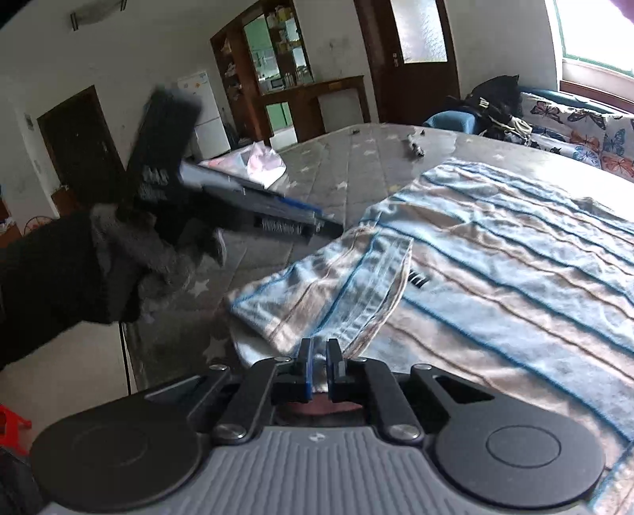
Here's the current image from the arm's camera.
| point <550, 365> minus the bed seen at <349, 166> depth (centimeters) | -33.5 |
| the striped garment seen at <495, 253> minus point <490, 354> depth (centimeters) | 7.4 |
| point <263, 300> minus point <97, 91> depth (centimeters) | -259.6 |
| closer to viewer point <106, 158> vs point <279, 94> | point <279, 94> |
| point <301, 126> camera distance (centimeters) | 314.0 |
